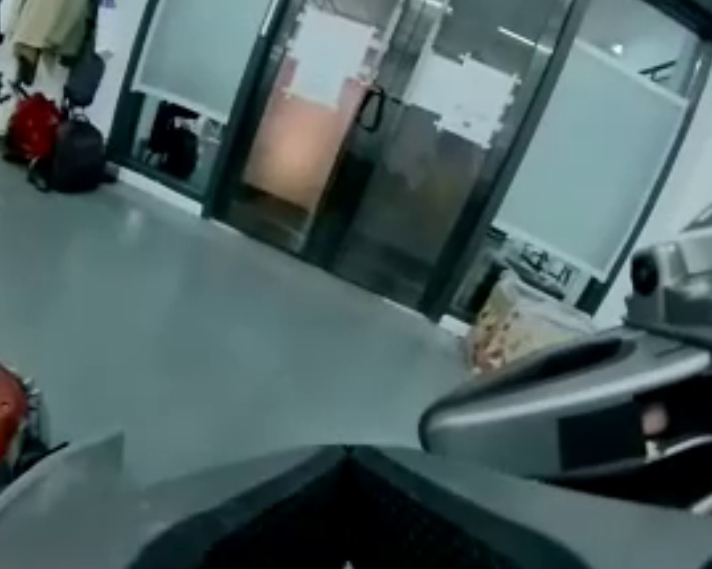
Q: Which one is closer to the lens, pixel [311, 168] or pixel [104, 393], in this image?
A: pixel [104, 393]
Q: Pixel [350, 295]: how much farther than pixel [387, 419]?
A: 3.0 ft
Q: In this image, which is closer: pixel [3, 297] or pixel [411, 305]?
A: pixel [3, 297]
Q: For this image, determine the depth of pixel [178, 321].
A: 5.1 ft
